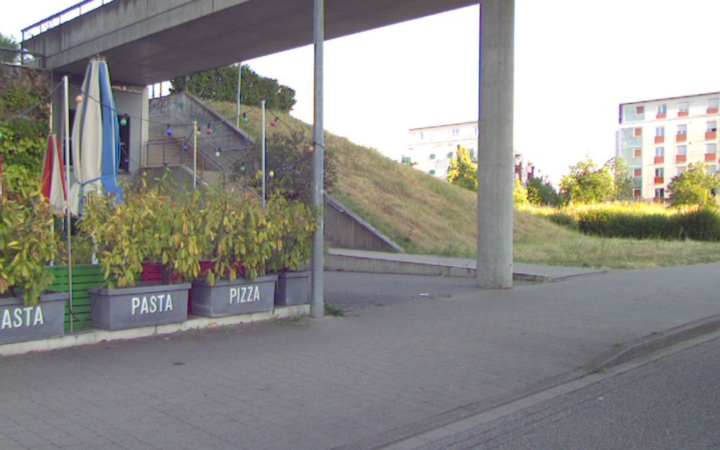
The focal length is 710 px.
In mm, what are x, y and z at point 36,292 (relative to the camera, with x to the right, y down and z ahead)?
(-3193, 650, 6703)

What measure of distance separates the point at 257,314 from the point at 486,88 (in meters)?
6.48

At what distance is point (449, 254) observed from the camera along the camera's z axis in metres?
19.1

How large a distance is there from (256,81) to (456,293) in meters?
20.4

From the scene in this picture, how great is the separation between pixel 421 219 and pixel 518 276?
9597 mm

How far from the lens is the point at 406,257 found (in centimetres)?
1774

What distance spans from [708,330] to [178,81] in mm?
21883

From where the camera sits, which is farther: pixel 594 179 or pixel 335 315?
pixel 594 179

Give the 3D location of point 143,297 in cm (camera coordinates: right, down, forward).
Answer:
(-224, 72, 719)

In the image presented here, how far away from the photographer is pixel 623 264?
17.5 m

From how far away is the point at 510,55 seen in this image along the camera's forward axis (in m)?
12.8

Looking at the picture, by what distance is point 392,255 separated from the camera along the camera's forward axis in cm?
1826

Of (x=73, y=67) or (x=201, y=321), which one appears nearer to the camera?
(x=201, y=321)

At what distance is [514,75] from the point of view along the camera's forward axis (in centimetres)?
1289

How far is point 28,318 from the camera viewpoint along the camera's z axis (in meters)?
6.25

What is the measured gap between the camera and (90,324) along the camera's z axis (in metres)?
7.39

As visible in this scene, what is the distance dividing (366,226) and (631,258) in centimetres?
682

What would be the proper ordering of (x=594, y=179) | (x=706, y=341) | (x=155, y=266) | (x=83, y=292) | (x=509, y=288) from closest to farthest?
1. (x=83, y=292)
2. (x=155, y=266)
3. (x=706, y=341)
4. (x=509, y=288)
5. (x=594, y=179)

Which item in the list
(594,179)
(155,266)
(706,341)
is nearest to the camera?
(155,266)

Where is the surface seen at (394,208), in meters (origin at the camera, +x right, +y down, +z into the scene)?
(1.07, -0.54, 23.80)

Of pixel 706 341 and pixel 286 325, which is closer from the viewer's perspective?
pixel 286 325

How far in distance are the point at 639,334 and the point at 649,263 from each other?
1033 cm

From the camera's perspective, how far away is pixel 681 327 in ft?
29.3
